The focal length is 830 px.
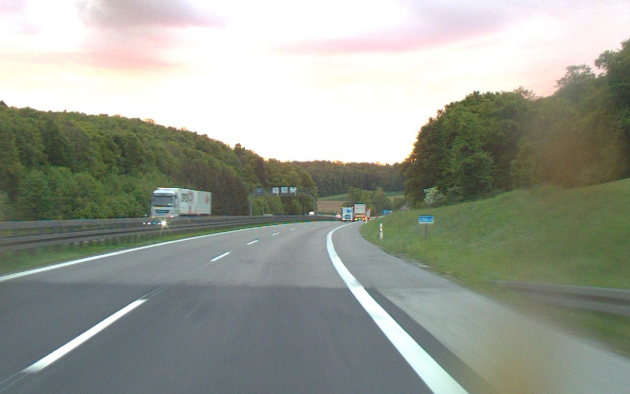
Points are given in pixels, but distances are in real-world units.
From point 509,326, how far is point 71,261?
16.6 meters

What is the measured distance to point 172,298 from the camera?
15042mm

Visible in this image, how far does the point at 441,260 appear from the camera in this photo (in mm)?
25992

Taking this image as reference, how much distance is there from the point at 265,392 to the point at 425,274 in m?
14.4

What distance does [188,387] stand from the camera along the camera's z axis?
293 inches

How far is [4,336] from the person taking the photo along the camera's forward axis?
10.4 meters

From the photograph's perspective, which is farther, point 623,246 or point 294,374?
point 623,246

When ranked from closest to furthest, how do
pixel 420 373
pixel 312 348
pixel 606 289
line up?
pixel 420 373
pixel 312 348
pixel 606 289

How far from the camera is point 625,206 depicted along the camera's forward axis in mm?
20626

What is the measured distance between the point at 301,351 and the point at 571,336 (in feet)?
12.0

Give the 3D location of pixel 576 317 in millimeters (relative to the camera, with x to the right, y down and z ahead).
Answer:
(3707, 1633, 11848)

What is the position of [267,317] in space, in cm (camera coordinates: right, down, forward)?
(-72, 172, 1243)

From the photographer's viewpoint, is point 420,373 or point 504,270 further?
point 504,270

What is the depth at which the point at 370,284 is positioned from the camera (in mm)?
18547

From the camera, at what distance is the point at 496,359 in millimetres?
8973

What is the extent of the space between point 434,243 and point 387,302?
15.8 meters

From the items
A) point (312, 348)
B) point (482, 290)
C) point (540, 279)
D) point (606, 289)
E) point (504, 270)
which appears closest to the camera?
point (312, 348)

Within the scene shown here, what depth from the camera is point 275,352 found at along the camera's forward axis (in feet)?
30.5

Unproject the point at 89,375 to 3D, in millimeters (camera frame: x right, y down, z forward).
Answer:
(-2177, 1642, 7951)

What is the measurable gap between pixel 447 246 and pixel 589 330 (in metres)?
17.2

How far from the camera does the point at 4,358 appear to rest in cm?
880

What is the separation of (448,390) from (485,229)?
2312 cm

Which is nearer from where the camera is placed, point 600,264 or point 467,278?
point 600,264
